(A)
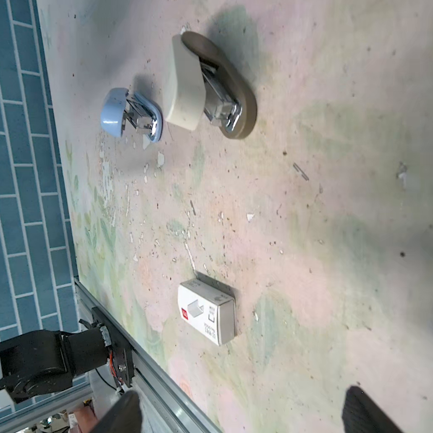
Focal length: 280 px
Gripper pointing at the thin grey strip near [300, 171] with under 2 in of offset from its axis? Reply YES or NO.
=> NO
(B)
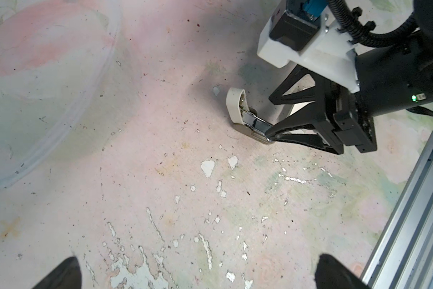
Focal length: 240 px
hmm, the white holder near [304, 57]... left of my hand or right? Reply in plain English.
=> Horizontally, the white holder near [304, 57] is offset from the gripper to the right.
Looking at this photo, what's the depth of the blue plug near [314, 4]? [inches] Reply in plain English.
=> The blue plug near [314, 4] has a depth from the camera of 7.0 in.
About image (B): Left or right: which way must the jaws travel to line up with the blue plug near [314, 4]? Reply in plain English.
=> Measured against the claw, the blue plug near [314, 4] lies right.
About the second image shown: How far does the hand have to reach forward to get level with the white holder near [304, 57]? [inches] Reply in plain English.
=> Along the tool axis, the white holder near [304, 57] sits beyond the tool tip by 5.4 in.
